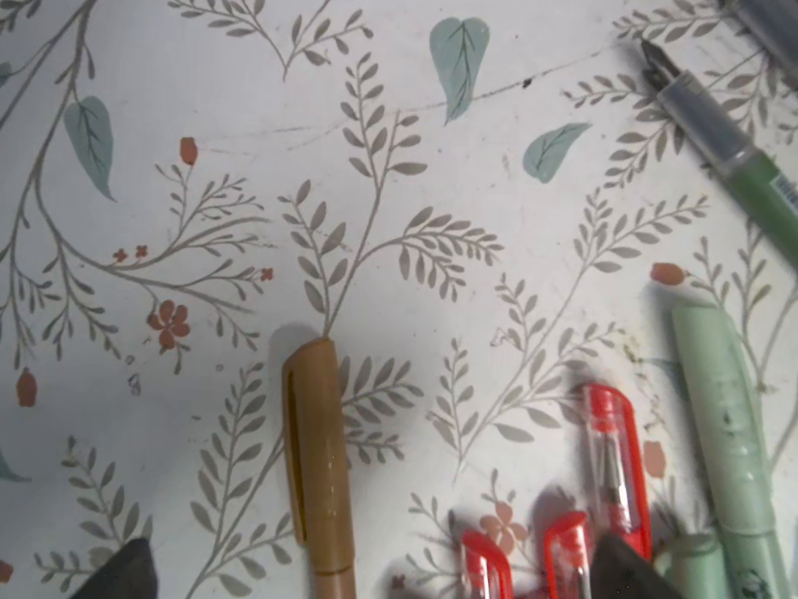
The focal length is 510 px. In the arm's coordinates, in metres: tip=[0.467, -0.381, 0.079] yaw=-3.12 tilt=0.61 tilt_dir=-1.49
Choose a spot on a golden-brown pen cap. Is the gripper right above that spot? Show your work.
Golden-brown pen cap: at (316, 455)
Where the gripper would land: (375, 488)
Gap right in the picture ≈ -0.016 m
Gap up in the picture ≈ 0.010 m
Picture right, in the arm's axes = (cos(yaw), sin(yaw)) = (cos(-3.12), sin(-3.12)) = (-1.000, -0.022)
Picture up, in the arm's axes = (-sin(yaw), cos(yaw)) = (0.022, -1.000)
Move = gap right × picture right + gap up × picture up = -0.016 × (-1.000, -0.022) + 0.010 × (0.022, -1.000) = (0.016, -0.010) m
Goal = tip + move = (0.467, -0.381) + (0.016, -0.010) = (0.483, -0.391) m
Length of the move = √(0.016² + (-0.010)²) = 0.019 m
Lined up (within 0.02 m)? 0.019 < 0.02, so yes
